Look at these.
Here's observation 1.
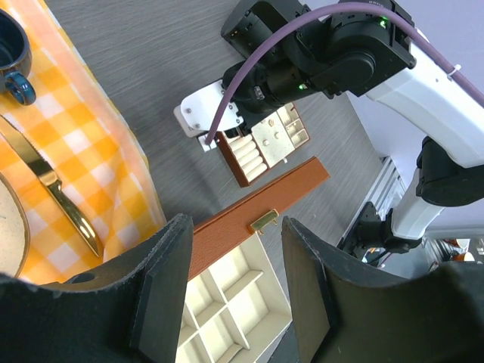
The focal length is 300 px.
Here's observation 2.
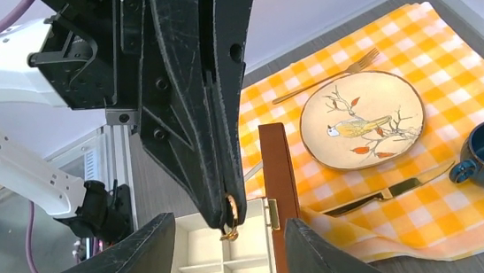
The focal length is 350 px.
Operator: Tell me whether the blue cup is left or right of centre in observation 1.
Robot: Left.
